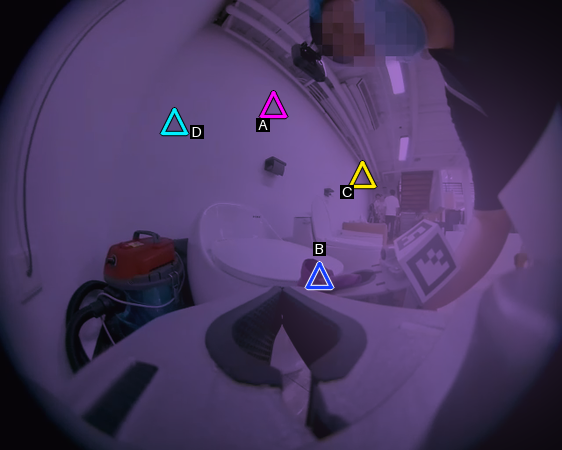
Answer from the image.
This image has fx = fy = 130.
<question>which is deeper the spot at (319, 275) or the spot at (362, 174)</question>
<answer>spot at (362, 174)</answer>
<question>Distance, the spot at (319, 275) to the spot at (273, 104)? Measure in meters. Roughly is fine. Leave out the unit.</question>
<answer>1.68</answer>
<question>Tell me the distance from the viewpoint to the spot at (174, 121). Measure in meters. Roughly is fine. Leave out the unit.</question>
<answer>0.58</answer>
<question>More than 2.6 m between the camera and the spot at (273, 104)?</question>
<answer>No.</answer>
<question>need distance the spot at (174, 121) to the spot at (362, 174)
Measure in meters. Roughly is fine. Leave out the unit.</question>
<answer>5.07</answer>
